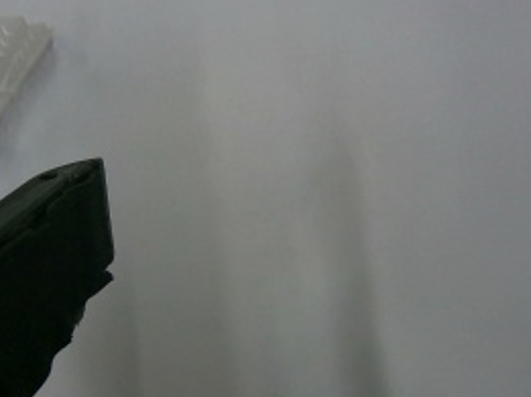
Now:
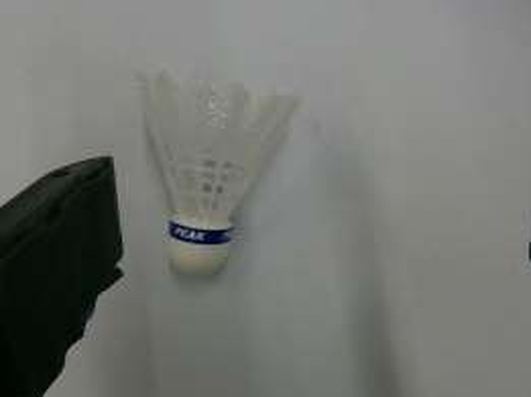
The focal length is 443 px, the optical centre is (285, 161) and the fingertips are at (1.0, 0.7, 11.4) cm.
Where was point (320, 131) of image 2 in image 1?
[84, 61]
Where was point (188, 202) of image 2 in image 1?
out of view
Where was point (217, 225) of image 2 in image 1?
out of view
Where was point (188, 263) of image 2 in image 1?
out of view
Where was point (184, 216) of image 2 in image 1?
out of view
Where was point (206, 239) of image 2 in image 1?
out of view
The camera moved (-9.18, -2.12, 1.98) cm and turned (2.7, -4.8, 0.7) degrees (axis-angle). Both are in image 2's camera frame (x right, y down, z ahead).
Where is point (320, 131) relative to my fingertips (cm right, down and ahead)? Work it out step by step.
Same point in image 1: (84, 61)
Lens distortion: small
With the camera's turn undone = (84, 61) rotated by (-2.7, 4.8, -0.7) degrees = (128, 88)
Parallax in x = 128 - 320 = -192 px
Pixels from centre = 128 - 285 = -157 px
Depth = (focal length * move right - pixels from centre * move ahead) / parallax = (443 * (-9.18) - (-157) * 1.98) / (-192) = (-4066.74 - (-310.86)) / (-192) = -3755.88 / (-192) = 19.6 cm
Right of the camera = (x - centre x) * depth / focal length = (320 - 285) * 19.6 / 443 = 1.5 cm
Down from the camera = (y - centre y) * depth / focal length = (131 - 161) * 19.6 / 443 = -1.3 cm
From the fingertips = (right, down, depth) - fingertips = (1.5, -1.3, 19.6) - (1.0, 0.7, 11.4) = (0.5, -2.0, 8.2) cm
Is that point where the fingertips would close? no
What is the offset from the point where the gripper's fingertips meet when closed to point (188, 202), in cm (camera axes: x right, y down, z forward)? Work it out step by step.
Same point in image 1: out of view, so can't triangulate
Depth ≈ 17.3 cm
Right of the camera = (x - centre x) * depth / focal length = (188 - 285) * 17.3 / 443 = -3.8 cm
Down from the camera = (y - centre y) * depth / focal length = (202 - 161) * 17.3 / 443 = 1.6 cm
From the fingertips = (right, down, depth) - fingertips = (-3.8, 1.6, 17.3) - (1.0, 0.7, 11.4) = (-4.8, 0.9, 5.9) cm
Is that point where the fingertips would close? no
